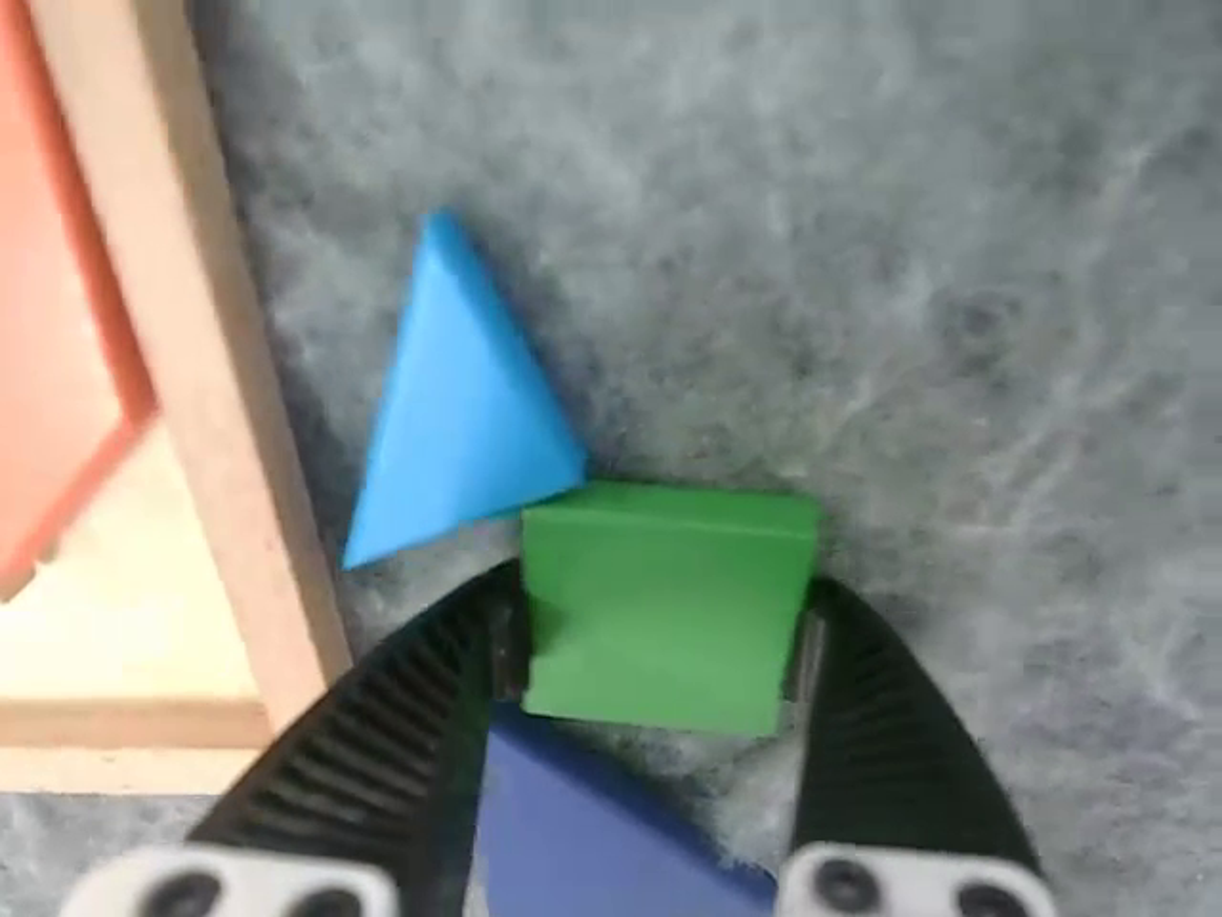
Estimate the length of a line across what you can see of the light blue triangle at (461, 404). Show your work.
Physical span: about 2.4 cm
Endpoints: (385, 387), (573, 429)
Span in the image = sqrt((573 - 385)^2 + (429 - 387)^2) = 193 px
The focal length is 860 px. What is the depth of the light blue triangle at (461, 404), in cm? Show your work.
Depth = focal length * physical span / span in the image = 860 * 2.4 / 193 = 10.7 cm
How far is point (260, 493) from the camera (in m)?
0.11
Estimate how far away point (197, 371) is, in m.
0.10
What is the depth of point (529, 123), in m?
0.10
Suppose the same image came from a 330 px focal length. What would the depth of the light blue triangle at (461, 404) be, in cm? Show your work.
Depth = focal length * physical span / span in the image = 330 * 2.4 / 193 = 4.1 cm
